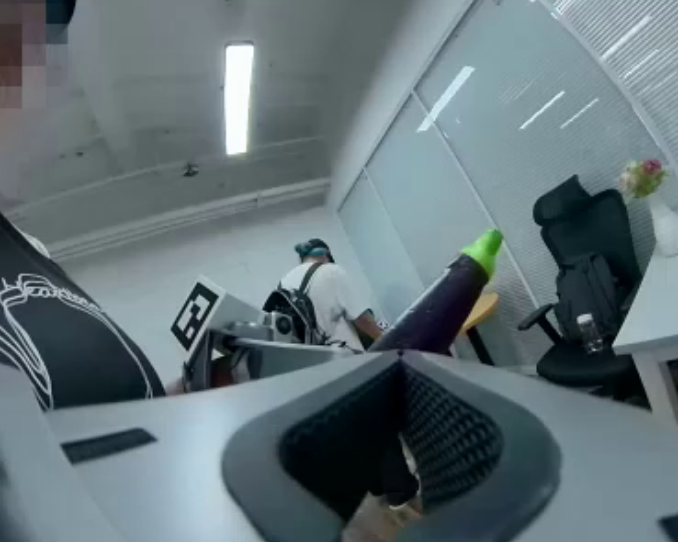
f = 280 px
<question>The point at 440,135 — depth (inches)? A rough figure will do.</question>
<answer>73 inches.</answer>
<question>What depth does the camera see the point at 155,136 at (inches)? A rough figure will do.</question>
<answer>That's 123 inches.</answer>
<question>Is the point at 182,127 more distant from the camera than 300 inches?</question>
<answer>No</answer>
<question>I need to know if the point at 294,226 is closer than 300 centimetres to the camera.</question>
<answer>No</answer>
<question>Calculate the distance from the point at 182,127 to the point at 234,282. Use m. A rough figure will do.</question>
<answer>My estimate is 2.08 metres.</answer>
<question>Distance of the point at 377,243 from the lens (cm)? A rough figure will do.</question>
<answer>Depth: 334 centimetres.</answer>
